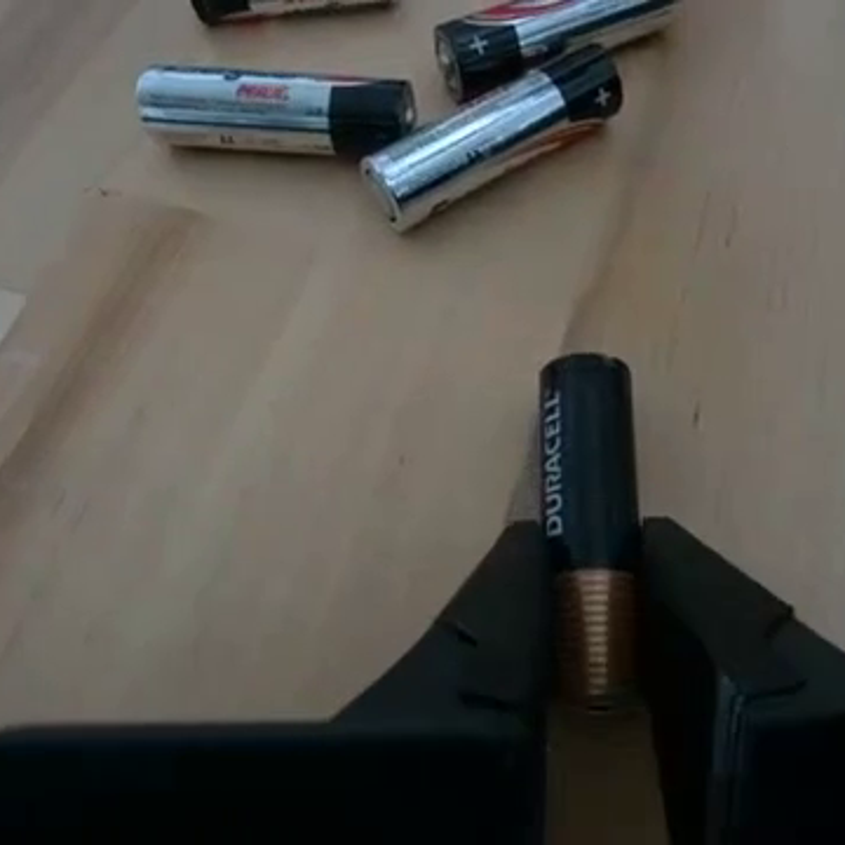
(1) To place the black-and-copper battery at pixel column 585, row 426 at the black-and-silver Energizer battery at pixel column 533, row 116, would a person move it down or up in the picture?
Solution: Up.
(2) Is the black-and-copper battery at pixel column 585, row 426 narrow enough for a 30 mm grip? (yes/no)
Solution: Yes.
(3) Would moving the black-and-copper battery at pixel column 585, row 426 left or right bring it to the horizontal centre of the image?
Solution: Left.
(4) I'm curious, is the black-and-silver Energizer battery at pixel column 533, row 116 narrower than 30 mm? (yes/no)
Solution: Yes.
